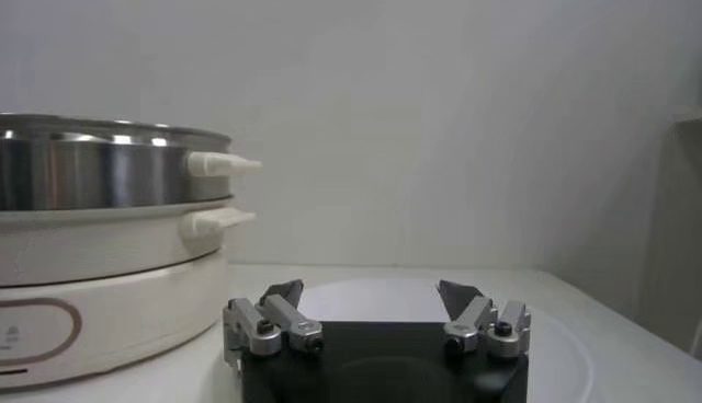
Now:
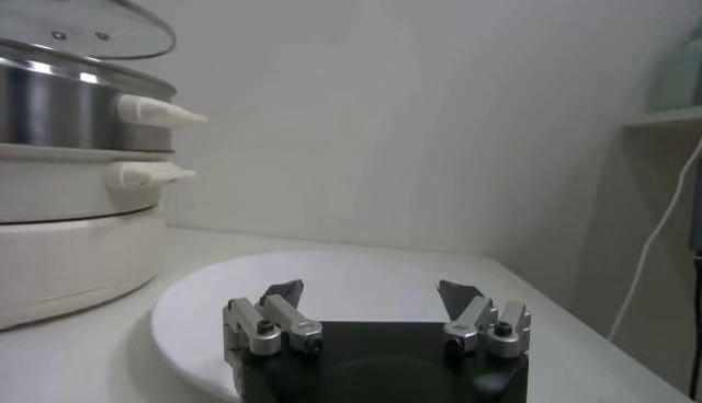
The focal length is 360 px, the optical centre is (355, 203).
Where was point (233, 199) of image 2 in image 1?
[282, 231]
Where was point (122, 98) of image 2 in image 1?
[190, 155]
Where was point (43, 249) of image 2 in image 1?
[132, 298]
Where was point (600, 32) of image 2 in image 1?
[639, 30]
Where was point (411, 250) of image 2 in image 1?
[461, 268]
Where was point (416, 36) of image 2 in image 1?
[446, 58]
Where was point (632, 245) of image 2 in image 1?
out of view
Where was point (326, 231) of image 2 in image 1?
[373, 255]
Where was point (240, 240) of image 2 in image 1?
[292, 270]
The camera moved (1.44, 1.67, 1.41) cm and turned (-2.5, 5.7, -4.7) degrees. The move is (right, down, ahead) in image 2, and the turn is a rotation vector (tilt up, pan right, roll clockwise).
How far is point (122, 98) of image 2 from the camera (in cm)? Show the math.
Match in image 1: (190, 155)
Lens distortion: small
Without the rotation = (190, 155) rotated by (2.5, -5.7, 4.7) degrees = (148, 120)
Disparity in x = 148 - 122 = 26 px
Pixels from centre = 148 - 355 = -207 px
Depth = (focal length * move right - pixels from centre * move ahead) / disparity = (360 * 1.44 - (-207) * 1.41) / 26 = (518.4 - (-291.87)) / 26 = 810.27 / 26 = 31.2 cm
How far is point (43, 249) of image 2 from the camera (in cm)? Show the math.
Match in image 1: (132, 298)
Lens distortion: small
Without the rotation = (132, 298) rotated by (2.5, -5.7, 4.7) degrees = (75, 266)
Disparity in x = 75 - 43 = 32 px
Pixels from centre = 75 - 355 = -280 px
Depth = (focal length * move right - pixels from centre * move ahead) / disparity = (360 * 1.44 - (-280) * 1.41) / 32 = (518.4 - (-394.8)) / 32 = 913.2 / 32 = 28.5 cm
